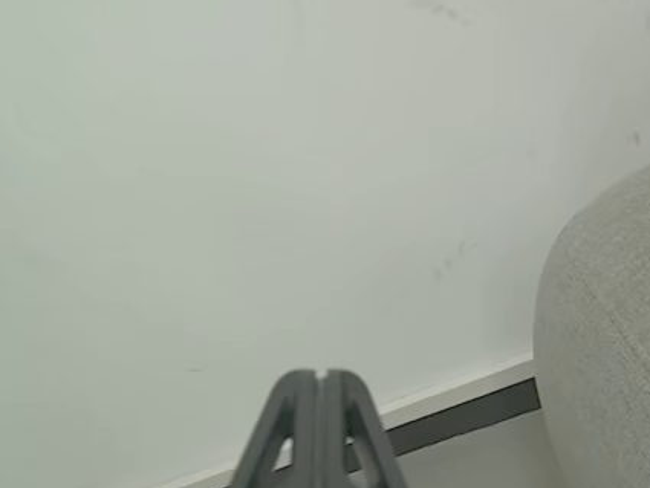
Question: Work out which of the point at (581, 240) and the point at (179, 84) is closer to the camera.
Answer: The point at (581, 240)

Question: Next: the point at (574, 326) or the point at (369, 37), which is closer to the camera?
Answer: The point at (574, 326)

Question: How much distance lies between the point at (98, 29) and the point at (2, 410), point to point in inches?
Answer: 16.9 inches

